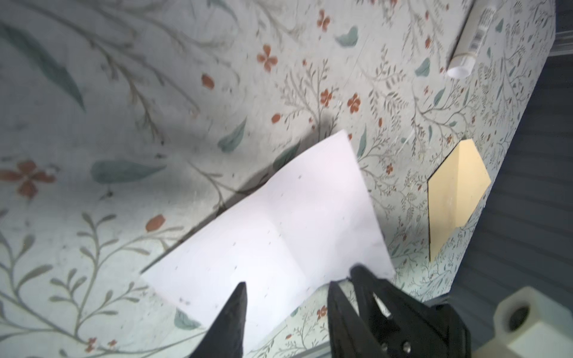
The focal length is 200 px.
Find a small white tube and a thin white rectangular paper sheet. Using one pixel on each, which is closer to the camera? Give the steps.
Small white tube: pixel (462, 62), depth ≈ 24.7 cm
Thin white rectangular paper sheet: pixel (289, 240), depth ≈ 17.9 cm
Depths: 17.9 < 24.7
Answer: thin white rectangular paper sheet
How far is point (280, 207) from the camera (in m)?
0.164
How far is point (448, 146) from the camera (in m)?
0.333
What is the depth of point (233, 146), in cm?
13.5
